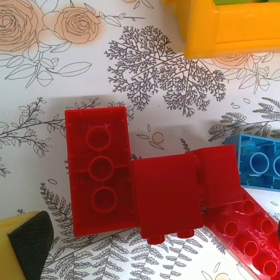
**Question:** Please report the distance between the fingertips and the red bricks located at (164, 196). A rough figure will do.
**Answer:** About 2 centimeters.

